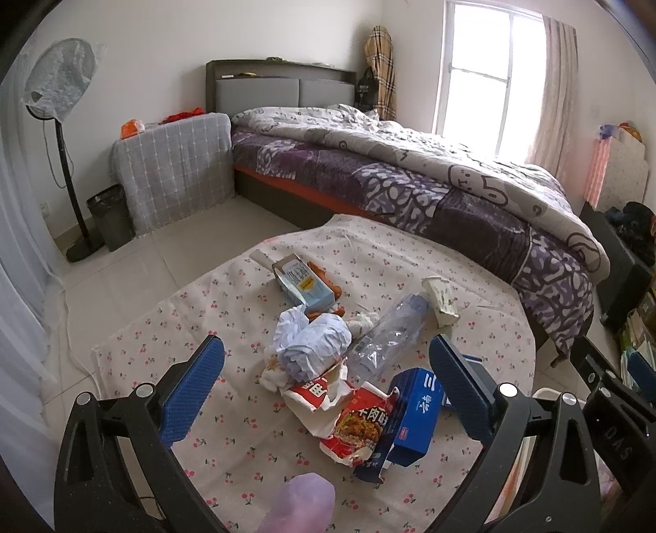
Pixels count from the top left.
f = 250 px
camera to the crumpled white paper near (312, 344) distance pls
(in inches) Roughly is fine. Just the number.
Answer: 11
Compute the depth of the torn red noodle wrapper near (352, 422) in camera coordinates. (in inches) Roughly is fine. Just the number.
Answer: 9
Is the camera closer to the paper cup near (441, 301) than to the blue box near (414, 414)? (Y/N)
Answer: N.
distance from the torn red noodle wrapper near (352, 422) to the cherry-print cloth near (229, 443) in inches? Roughly is fine. Just the number.
Answer: 6
Between the light blue carton near (305, 287) and the blue box near (414, 414), what's the distance in inches? Roughly is fine. Just the number.
Answer: 10
Is the spot at (249, 103) more distant from the camera than 30 inches? (Y/N)
Answer: Y.
